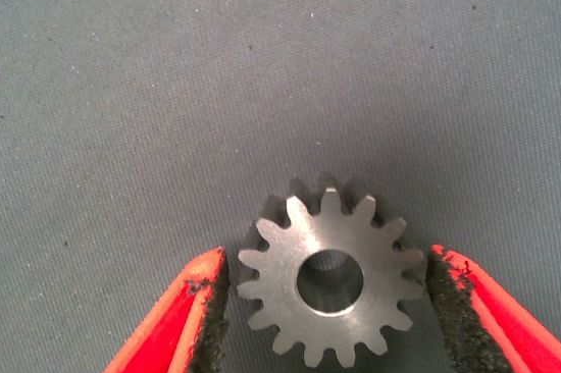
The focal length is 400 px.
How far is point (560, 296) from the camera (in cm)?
11.2
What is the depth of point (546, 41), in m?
0.10
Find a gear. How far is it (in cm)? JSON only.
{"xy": [337, 306], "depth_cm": 9.0}
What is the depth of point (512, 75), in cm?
10.5
